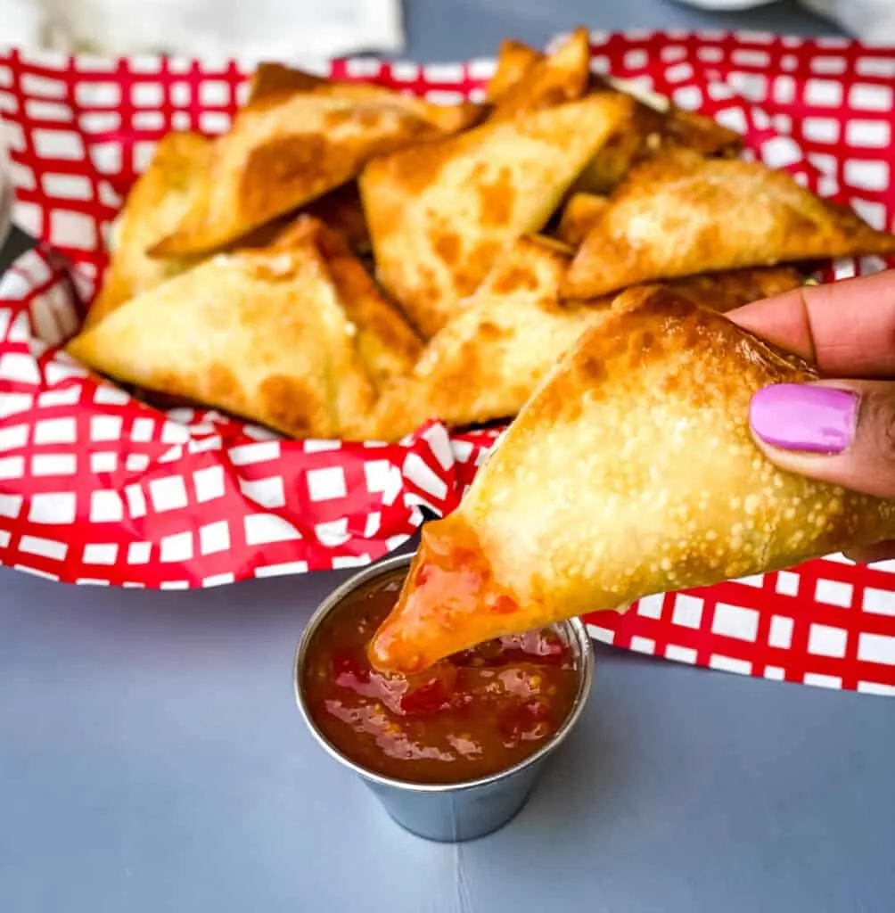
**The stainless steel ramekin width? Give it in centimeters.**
5.6 cm

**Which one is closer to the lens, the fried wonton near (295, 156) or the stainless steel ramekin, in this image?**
the stainless steel ramekin

